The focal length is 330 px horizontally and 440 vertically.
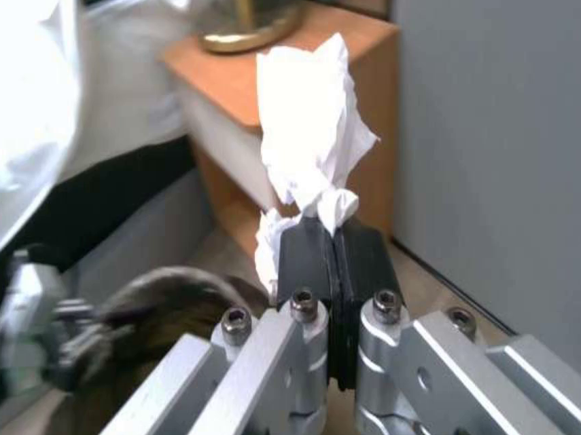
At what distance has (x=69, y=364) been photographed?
1.289ft

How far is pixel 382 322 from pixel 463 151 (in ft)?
2.06

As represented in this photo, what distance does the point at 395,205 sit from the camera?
0.87 metres

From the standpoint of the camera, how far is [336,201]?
0.413ft

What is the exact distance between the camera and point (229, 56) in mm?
670

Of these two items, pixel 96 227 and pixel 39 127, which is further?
pixel 96 227

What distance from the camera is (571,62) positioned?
0.43m

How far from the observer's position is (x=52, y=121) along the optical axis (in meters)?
0.61

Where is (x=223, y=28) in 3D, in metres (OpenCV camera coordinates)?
(-0.138, -0.294, 0.683)

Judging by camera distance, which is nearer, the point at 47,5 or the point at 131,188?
the point at 47,5

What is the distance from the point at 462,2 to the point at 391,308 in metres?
0.55

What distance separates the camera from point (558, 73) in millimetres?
445

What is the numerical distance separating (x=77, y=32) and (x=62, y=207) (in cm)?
29.5

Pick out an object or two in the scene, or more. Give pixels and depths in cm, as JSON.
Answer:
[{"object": "white tissue wad", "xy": [312, 134], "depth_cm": 13.2}]

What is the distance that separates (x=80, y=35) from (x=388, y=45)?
0.57 meters

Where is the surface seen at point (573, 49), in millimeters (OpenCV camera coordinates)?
(370, -165, 421)

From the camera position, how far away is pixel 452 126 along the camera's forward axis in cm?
62.2
